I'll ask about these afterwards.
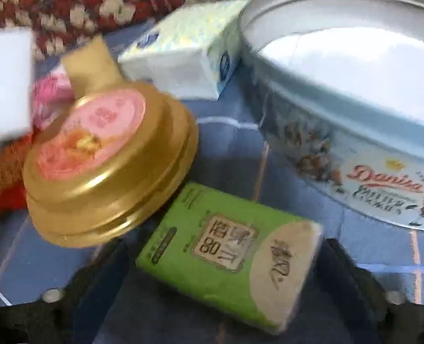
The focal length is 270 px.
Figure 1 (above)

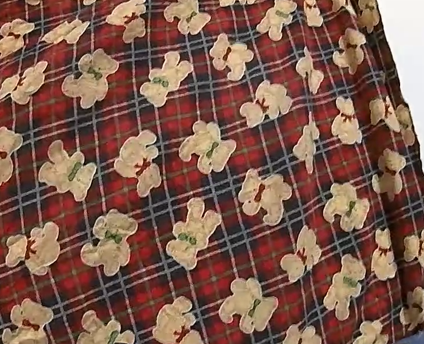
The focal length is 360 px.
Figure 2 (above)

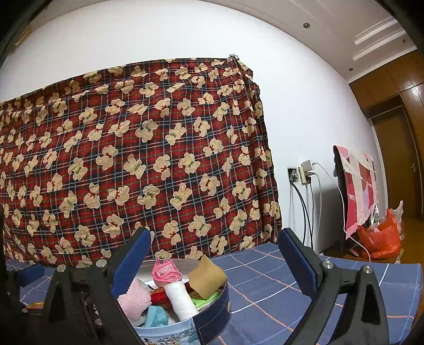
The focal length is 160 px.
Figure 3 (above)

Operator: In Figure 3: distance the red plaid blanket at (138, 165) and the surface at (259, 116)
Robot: Taking depth into account, the red plaid blanket at (138, 165) and the surface at (259, 116) are 20.2 inches apart.
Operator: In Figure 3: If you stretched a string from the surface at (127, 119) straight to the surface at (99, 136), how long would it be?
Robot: distance from the surface at (127, 119) to the surface at (99, 136) is roughly 4.4 inches
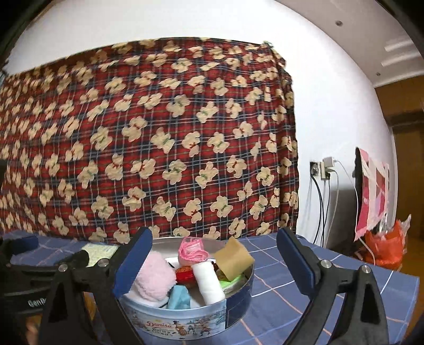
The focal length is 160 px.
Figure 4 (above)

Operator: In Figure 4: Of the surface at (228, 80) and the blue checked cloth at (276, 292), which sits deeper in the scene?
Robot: Of the surface at (228, 80) and the blue checked cloth at (276, 292), the one farther from the camera is the surface at (228, 80).
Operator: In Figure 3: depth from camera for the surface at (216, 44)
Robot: As far as I can tell, the surface at (216, 44) is 27.4 inches from the camera.
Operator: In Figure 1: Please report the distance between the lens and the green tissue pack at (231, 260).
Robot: The range from the camera to the green tissue pack at (231, 260) is 3.9 inches.
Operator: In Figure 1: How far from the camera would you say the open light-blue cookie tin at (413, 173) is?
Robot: The range from the camera to the open light-blue cookie tin at (413, 173) is 3.4 inches.
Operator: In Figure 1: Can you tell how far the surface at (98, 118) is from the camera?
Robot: The surface at (98, 118) sits 5.6 inches from the camera.
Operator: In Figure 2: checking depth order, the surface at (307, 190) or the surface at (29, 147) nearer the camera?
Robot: Between the surface at (29, 147) and the surface at (307, 190), the nearer to the camera turns out to be the surface at (29, 147).
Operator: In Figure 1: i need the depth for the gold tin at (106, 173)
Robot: The gold tin at (106, 173) has a depth from the camera of 4.3 inches.
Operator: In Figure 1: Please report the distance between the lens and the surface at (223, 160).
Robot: The surface at (223, 160) lies at roughly 6.8 inches from the camera.
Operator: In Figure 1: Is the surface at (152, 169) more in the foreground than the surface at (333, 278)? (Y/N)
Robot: N.
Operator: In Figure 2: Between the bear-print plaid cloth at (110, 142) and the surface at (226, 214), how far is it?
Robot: distance from the surface at (226, 214) to the bear-print plaid cloth at (110, 142) is roughly 6.9 inches
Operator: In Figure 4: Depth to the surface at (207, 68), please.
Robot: The surface at (207, 68) has a depth from the camera of 19.4 inches.
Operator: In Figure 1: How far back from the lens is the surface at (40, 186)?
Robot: From where the picture was taken, the surface at (40, 186) is about 4.6 inches away.
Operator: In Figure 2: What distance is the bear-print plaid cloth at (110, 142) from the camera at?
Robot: The bear-print plaid cloth at (110, 142) lies at roughly 17.4 inches from the camera.
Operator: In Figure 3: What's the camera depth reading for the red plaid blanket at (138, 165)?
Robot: The camera's distance to the red plaid blanket at (138, 165) comes out to 18.5 inches.
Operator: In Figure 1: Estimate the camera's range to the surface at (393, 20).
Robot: The camera sees the surface at (393, 20) at a depth of 8.6 inches.
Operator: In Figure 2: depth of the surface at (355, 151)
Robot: From where the picture was taken, the surface at (355, 151) is about 20.4 inches away.
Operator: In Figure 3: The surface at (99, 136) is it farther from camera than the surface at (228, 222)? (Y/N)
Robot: N.
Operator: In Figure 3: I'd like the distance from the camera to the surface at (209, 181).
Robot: The estimated depth of the surface at (209, 181) from the camera is 21.8 inches.
